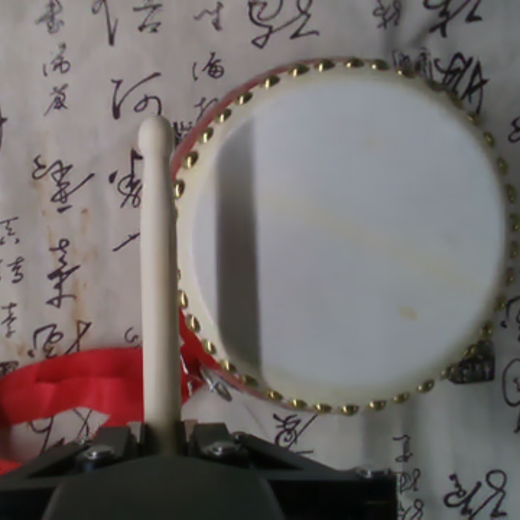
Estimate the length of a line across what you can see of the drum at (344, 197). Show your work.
True span: about 16.3 cm
Edge pixels: (336, 60), (358, 410)
Apparent span = sqrt((358 - 336)^2 + (410 - 60)^2) = 351 px
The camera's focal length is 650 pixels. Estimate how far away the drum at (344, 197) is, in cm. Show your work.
Depth = focal length * true span / apparent span = 650 * 16.3 / 351 = 30.2 cm
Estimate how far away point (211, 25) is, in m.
0.41
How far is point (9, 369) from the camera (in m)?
0.42
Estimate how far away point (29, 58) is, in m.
0.41
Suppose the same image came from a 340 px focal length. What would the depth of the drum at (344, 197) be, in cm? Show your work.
Depth = focal length * true span / apparent span = 340 * 16.3 / 351 = 15.8 cm
